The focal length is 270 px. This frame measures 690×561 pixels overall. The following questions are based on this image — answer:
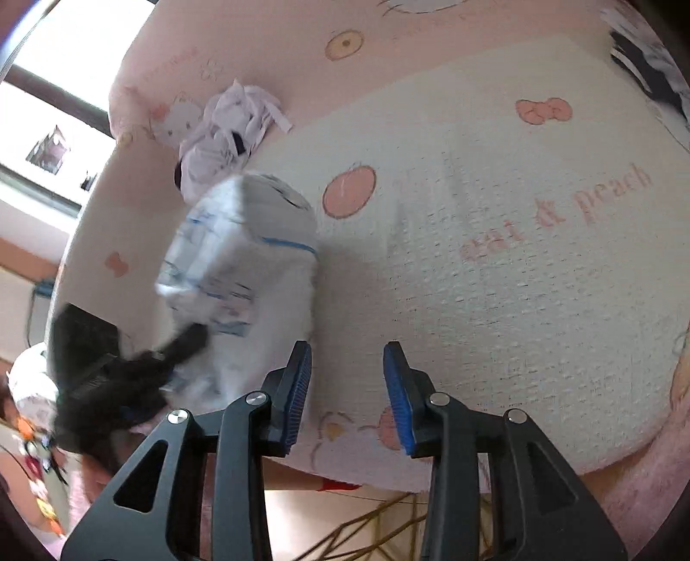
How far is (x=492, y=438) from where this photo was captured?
6.6cm

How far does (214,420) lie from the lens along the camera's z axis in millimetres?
76
